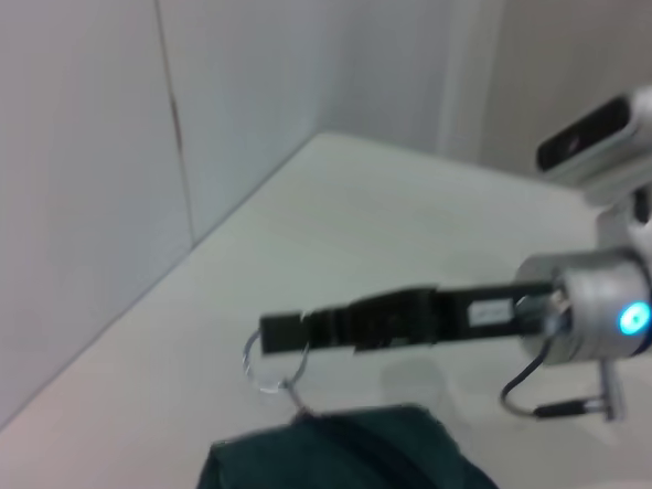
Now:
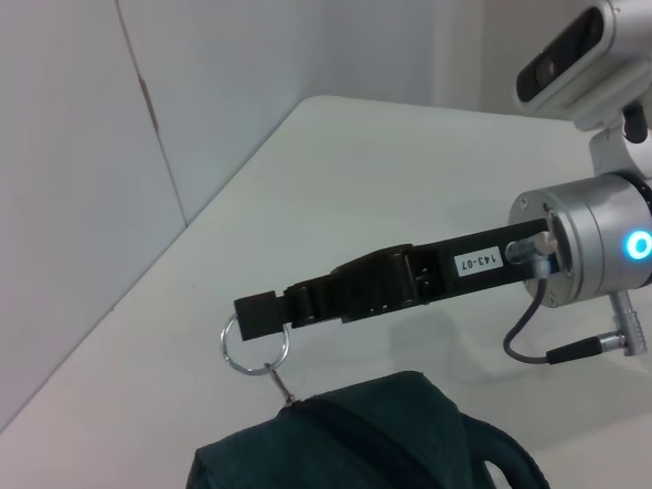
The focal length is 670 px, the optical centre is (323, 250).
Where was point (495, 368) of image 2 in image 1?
[474, 417]
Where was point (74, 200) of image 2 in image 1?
[99, 206]
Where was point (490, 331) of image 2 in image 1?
[477, 381]
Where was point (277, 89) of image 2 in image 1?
[296, 122]
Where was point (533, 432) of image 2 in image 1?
[507, 483]
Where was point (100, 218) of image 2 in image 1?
[120, 226]
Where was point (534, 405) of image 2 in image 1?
[510, 458]
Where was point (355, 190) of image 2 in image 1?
[360, 229]
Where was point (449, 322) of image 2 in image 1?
[437, 368]
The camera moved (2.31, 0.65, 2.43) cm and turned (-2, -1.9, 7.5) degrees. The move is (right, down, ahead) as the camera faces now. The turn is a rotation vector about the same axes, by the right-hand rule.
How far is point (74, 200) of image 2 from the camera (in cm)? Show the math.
Same point in image 1: (99, 206)
Lens distortion: small
With the camera's turn undone = (99, 206) rotated by (2, 1.9, -7.5) degrees = (118, 211)
Disparity in x = 118 − 74 = 44 px
Pixels from centre = 118 − 323 = -205 px
Depth = (focal length × move right − pixels from centre × move ahead) ÷ disparity = (670 × 2.31 − (-205) × 2.43) ÷ 44 = (1547.7 − (-498.15)) ÷ 44 = 2045.85 ÷ 44 = 46.5 cm
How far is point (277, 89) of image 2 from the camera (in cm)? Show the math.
Same point in image 1: (296, 122)
Lens distortion: small
With the camera's turn undone = (296, 122) rotated by (2, 1.9, -7.5) degrees = (300, 101)
Disparity in x = 300 − 277 = 23 px
Pixels from centre = 300 − 323 = -23 px
Depth = (focal length × move right − pixels from centre × move ahead) ÷ disparity = (670 × 2.31 − (-23) × 2.43) ÷ 23 = (1547.7 − (-55.89)) ÷ 23 = 1603.59 ÷ 23 = 69.7 cm
